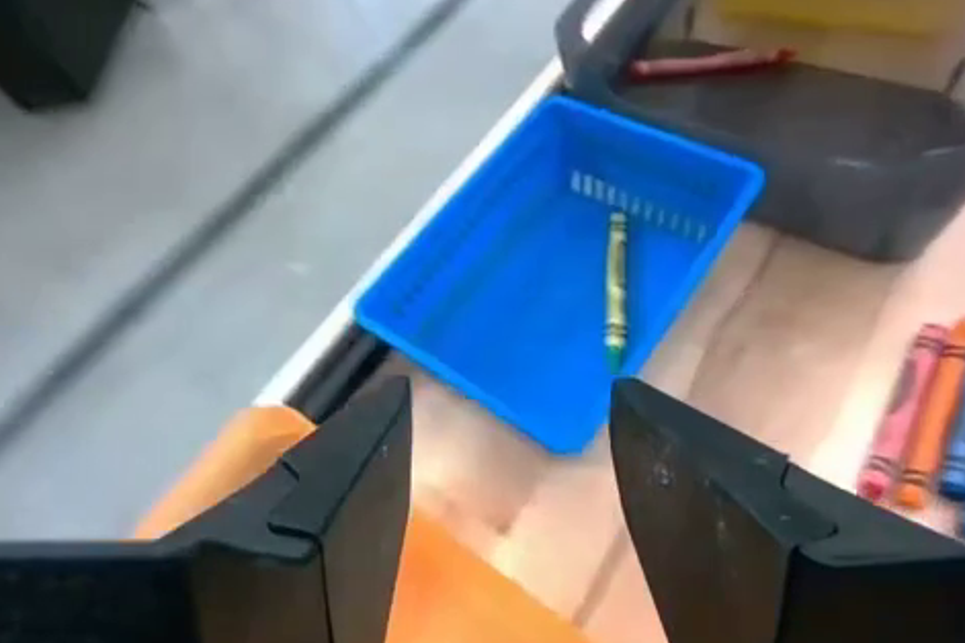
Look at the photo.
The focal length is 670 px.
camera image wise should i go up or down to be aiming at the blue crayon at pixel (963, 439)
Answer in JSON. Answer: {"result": "down"}
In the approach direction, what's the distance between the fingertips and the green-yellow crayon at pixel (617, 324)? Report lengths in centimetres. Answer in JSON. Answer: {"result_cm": 18}
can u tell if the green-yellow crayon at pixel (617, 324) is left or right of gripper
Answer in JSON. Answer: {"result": "right"}
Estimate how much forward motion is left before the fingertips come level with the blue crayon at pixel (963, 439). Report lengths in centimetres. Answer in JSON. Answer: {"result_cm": 12}
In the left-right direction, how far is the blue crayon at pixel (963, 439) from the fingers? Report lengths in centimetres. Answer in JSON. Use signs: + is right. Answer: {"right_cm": 18}
